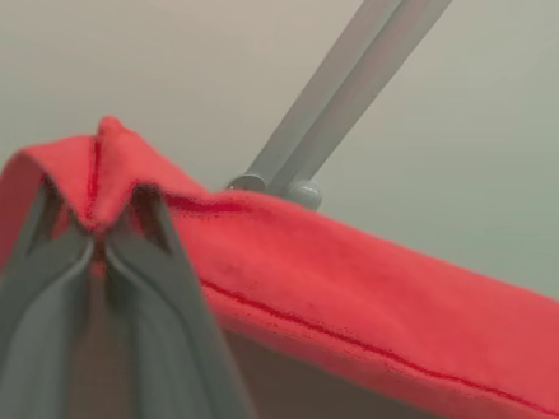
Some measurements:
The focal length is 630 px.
### Which sits further from the lens, the surface at column 329, row 308 or the surface at column 12, row 99?
The surface at column 12, row 99.

### Report the point-to-point distance between the surface at column 329, row 308 and the surface at column 470, row 124. Roughly is fine.
Roughly 55 centimeters.

### Range to the surface at column 432, row 68? Roughly is fine.
Roughly 60 centimeters.

